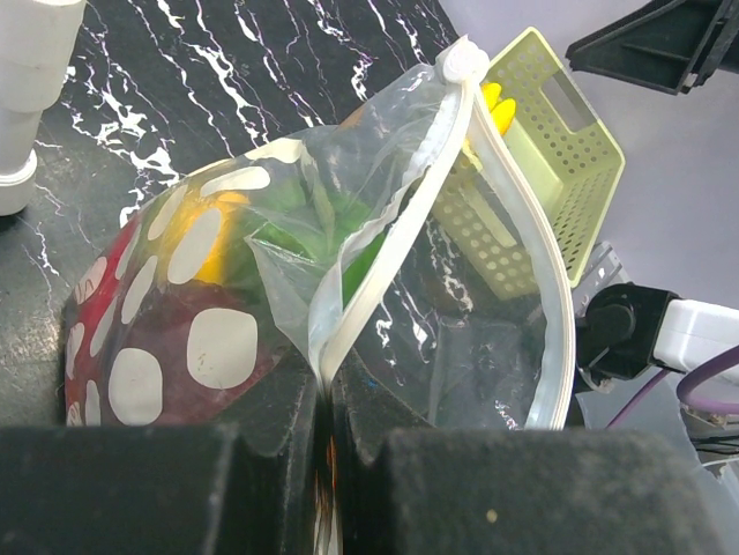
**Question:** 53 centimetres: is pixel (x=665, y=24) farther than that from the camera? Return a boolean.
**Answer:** False

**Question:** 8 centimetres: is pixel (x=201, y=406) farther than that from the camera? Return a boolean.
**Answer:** True

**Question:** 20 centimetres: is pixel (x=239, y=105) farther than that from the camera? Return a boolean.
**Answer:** True

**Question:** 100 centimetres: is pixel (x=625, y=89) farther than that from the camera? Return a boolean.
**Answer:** False

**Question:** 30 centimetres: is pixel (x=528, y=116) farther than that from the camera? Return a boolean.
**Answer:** True

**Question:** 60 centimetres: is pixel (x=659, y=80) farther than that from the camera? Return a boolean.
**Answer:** False

